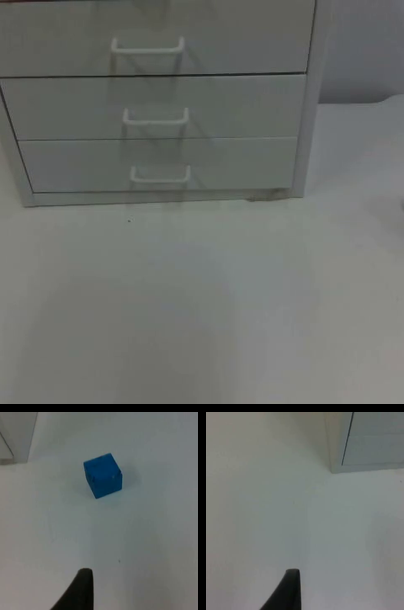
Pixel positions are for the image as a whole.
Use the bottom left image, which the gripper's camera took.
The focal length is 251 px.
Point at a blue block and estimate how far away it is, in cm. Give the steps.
Location: (102, 475)
Edges: (97, 457), (110, 493)
Size in the image = √((110 − 97)² + (493 − 457)²) = 38 px
Physical size ≈ 6.5 cm
Depth = focal length × physical size ÷ size in the image = 251 × 6.5 ÷ 38 = 42.9 cm
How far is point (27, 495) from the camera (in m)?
0.445
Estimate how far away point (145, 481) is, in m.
0.450
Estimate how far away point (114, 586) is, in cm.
36.6
